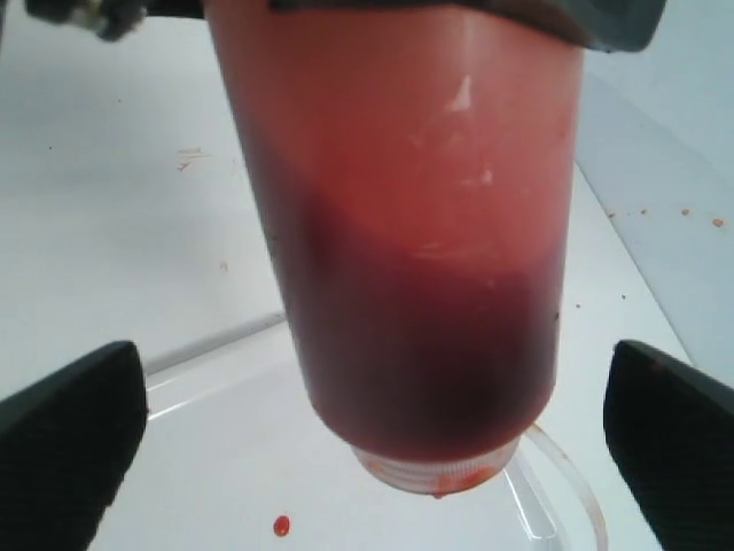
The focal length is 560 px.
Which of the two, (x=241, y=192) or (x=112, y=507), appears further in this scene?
(x=241, y=192)

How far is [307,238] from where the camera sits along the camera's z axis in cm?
8.9

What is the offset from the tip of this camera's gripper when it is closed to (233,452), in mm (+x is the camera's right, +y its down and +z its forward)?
(-68, 67, 166)

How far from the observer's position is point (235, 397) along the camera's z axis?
29.7 cm

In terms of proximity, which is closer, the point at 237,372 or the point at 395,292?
the point at 395,292

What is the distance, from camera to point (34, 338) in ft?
0.891

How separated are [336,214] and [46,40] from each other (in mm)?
340

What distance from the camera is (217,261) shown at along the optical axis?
12.82 inches

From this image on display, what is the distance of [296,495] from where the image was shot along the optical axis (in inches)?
11.39

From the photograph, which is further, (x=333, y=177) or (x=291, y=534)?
(x=291, y=534)

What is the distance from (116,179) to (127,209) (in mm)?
20

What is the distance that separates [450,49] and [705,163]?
384 millimetres

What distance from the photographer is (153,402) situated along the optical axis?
280 millimetres

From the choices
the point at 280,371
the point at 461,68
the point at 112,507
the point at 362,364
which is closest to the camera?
the point at 461,68

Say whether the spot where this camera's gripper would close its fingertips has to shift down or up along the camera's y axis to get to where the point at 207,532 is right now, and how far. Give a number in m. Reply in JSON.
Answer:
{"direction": "down", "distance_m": 0.097}

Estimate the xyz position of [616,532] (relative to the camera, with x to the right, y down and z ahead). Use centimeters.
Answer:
(15.9, 17.8, 36.3)

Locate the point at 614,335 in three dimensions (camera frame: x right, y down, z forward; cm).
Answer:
(19.2, 6.4, 44.0)

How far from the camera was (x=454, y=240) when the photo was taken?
3.33 inches

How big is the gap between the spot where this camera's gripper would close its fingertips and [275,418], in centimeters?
19.5

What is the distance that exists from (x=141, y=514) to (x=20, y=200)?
17.0cm

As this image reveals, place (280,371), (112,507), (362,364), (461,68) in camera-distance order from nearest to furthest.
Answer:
(461,68) < (362,364) < (112,507) < (280,371)

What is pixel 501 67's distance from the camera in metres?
0.076

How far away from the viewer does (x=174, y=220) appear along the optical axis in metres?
0.326

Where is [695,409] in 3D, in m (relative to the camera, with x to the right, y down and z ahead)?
(0.053, 0.025, 0.092)

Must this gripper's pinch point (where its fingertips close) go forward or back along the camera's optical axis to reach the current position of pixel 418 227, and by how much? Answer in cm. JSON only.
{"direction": "back", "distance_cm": 3.7}

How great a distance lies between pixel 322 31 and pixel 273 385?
260 mm

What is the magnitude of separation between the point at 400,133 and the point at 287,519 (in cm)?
25.7
